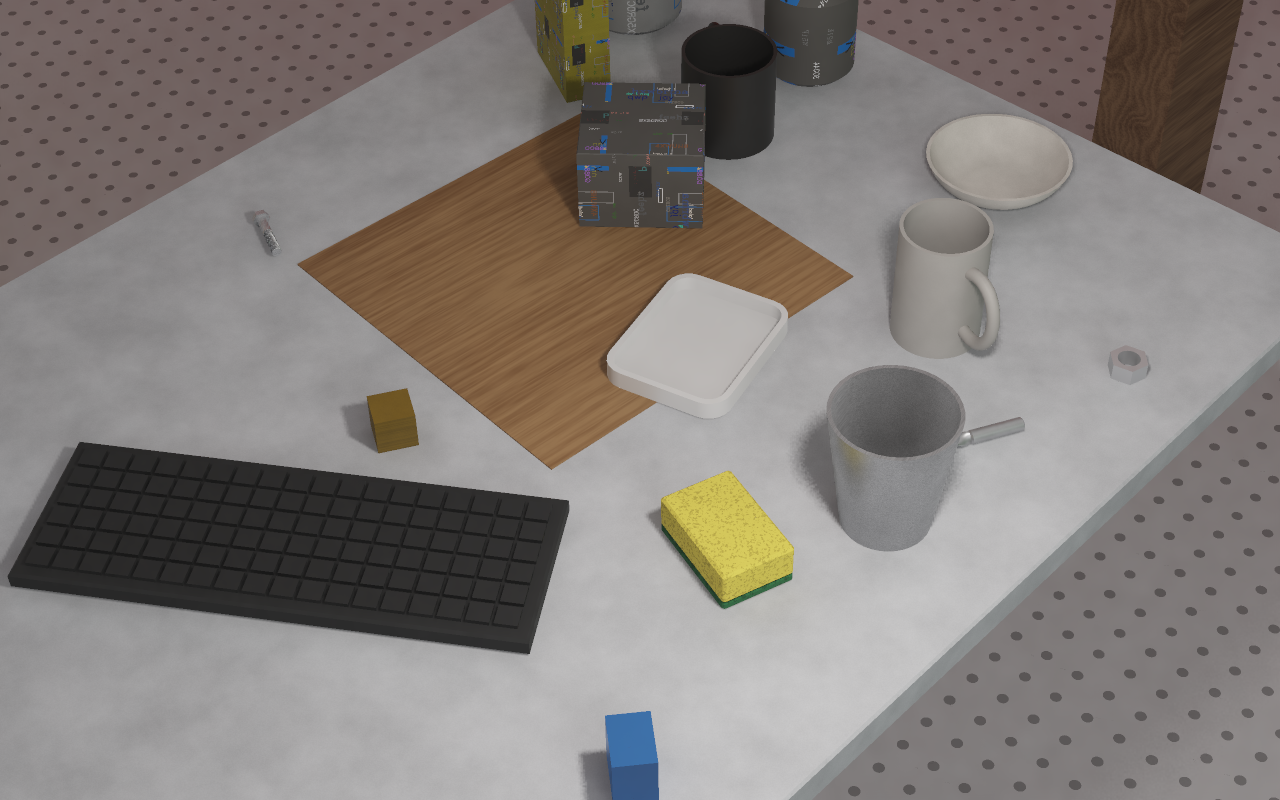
the block at (632, 756) to the cup at (891, 427) dist (meters):
0.32
spatial distance the mug at (943, 282) to the sponge at (727, 539) (meters):
0.27
the spot at (710, 558) → the spot at (720, 390) length (meters):
0.19
point-to-point distance the spot at (874, 792)–the spot at (576, 705) (meters):
0.95
